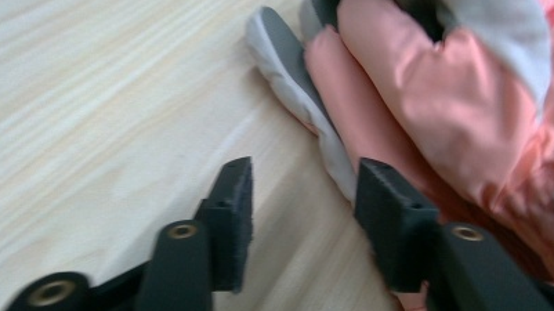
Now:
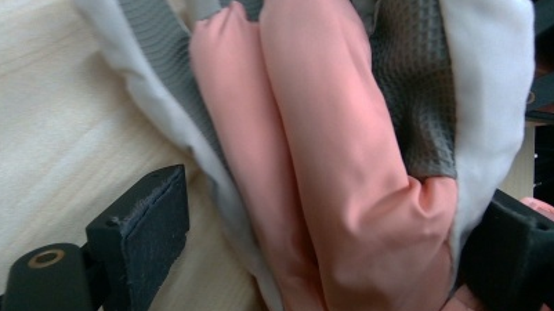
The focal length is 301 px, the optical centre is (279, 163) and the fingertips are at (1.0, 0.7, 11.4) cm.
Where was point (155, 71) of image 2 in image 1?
[287, 71]
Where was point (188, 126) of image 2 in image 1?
[307, 100]
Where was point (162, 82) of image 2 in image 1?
[291, 77]
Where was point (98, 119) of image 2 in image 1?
[251, 109]
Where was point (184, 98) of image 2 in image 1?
[304, 85]
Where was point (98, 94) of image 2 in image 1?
[252, 93]
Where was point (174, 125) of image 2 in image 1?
[299, 100]
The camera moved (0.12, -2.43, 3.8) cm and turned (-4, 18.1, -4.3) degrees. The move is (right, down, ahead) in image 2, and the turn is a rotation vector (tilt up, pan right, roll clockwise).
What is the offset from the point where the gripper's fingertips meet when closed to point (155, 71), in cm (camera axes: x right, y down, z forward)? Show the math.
In image 1: (287, 71)
Lens distortion: small
With the camera's turn undone = (287, 71) rotated by (4, -18.1, 4.3) degrees = (197, 40)
Shift in x = 197 - 155 = 42 px
Pixels from centre = 197 - 279 = -82 px
Depth = (focal length * move right - pixels from centre * move ahead) / shift = (301 * 0.12 - (-82) * 3.8) / 42 = (36.12 - (-311.6)) / 42 = 347.72 / 42 = 8.3 cm
Right of the camera = (x - centre x) * depth / focal length = (155 - 279) * 8.3 / 301 = -3.4 cm
Down from the camera = (y - centre y) * depth / focal length = (71 - 163) * 8.3 / 301 = -2.5 cm
Offset = (right, down, depth) - fingertips = (-3.4, -2.5, 8.3) - (1.0, 0.7, 11.4) = (-4.4, -3.2, -3.1) cm
Between the fingers? no
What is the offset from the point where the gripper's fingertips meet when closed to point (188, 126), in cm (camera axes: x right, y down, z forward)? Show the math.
In image 1: (307, 100)
Lens distortion: small
With the camera's turn undone = (307, 100) rotated by (4, -18.1, 4.3) degrees = (216, 75)
Shift in y = 75 - 126 = -51 px
Pixels from centre = 75 - 163 = -88 px
Depth = (focal length * move down - pixels from centre * move ahead) / shift = (301 * (-2.43) - (-88) * 3.8) / (-51) = (-731.43 - (-334.4)) / (-51) = -397.03 / (-51) = 7.8 cm
Right of the camera = (x - centre x) * depth / focal length = (188 - 279) * 7.8 / 301 = -2.4 cm
Down from the camera = (y - centre y) * depth / focal length = (126 - 163) * 7.8 / 301 = -1.0 cm
Offset = (right, down, depth) - fingertips = (-2.4, -1.0, 7.8) - (1.0, 0.7, 11.4) = (-3.4, -1.7, -3.6) cm
Between the fingers? no
